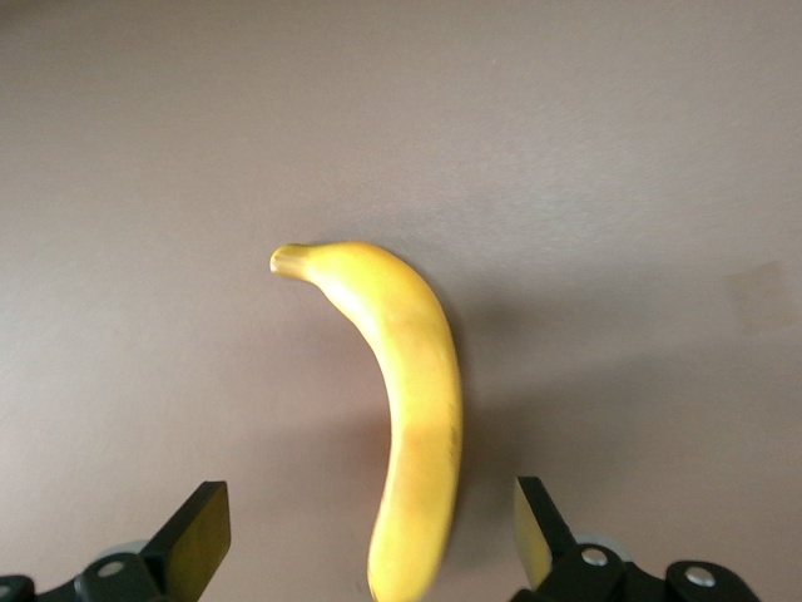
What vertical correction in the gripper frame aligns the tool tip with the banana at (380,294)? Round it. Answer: Up: 0.06 m.
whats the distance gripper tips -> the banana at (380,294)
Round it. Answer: Roughly 0.09 m.
